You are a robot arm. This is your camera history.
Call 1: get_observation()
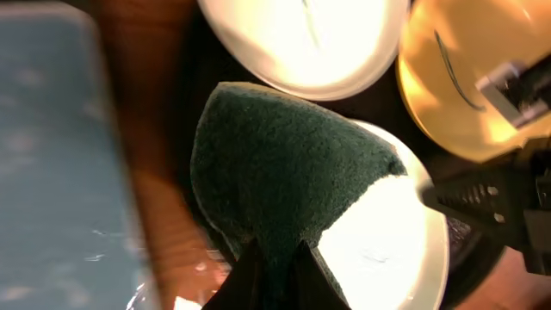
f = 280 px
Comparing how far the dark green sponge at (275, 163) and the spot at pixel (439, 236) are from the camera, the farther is the spot at pixel (439, 236).
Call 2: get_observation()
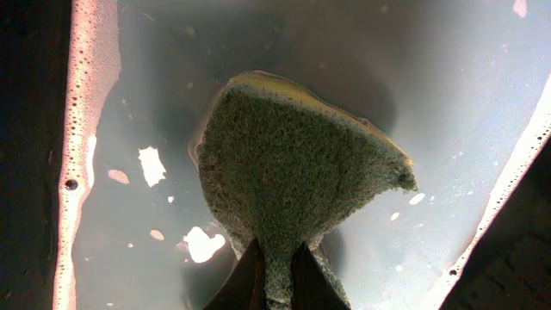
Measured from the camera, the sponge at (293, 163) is 0.08 m away.
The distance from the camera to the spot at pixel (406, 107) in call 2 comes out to 0.10 m.
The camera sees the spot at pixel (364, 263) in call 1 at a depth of 0.23 m.
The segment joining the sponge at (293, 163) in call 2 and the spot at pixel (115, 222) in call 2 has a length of 0.07 m.
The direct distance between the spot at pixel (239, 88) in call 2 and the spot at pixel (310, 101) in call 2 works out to 0.02 m.
